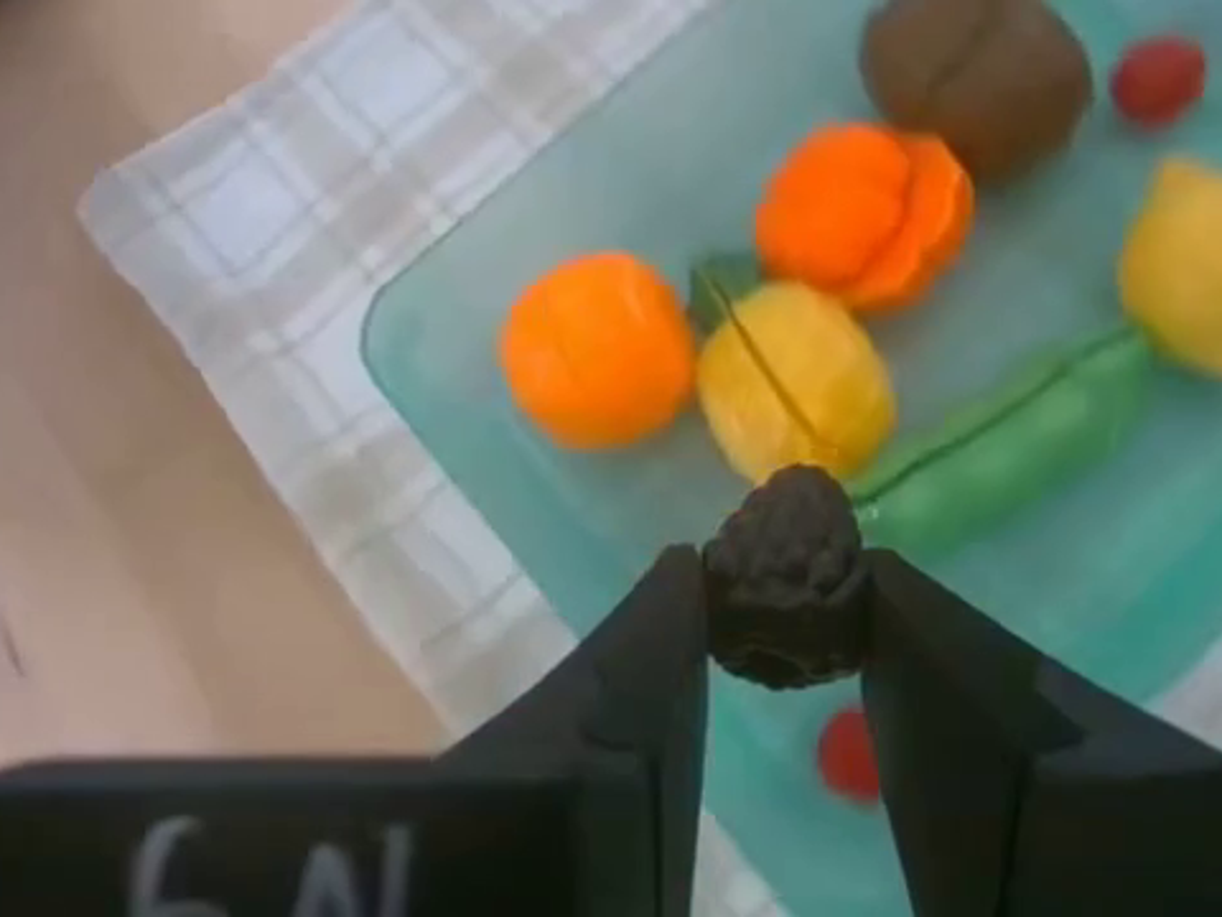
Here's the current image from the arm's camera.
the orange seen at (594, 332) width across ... 49 millimeters.
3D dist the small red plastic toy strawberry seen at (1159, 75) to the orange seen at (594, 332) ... 174 millimeters.
